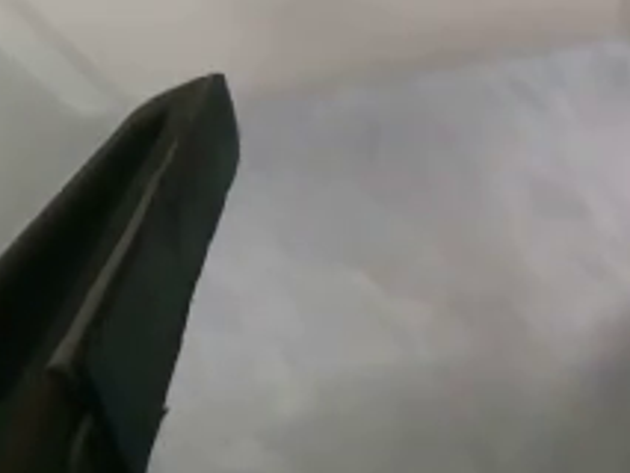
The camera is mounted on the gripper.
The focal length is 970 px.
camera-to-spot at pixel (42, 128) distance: 29.6 inches
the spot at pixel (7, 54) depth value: 27.8 inches
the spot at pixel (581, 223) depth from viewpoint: 32.2 inches
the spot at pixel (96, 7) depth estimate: 25.6 inches
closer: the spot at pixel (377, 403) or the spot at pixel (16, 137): the spot at pixel (16, 137)
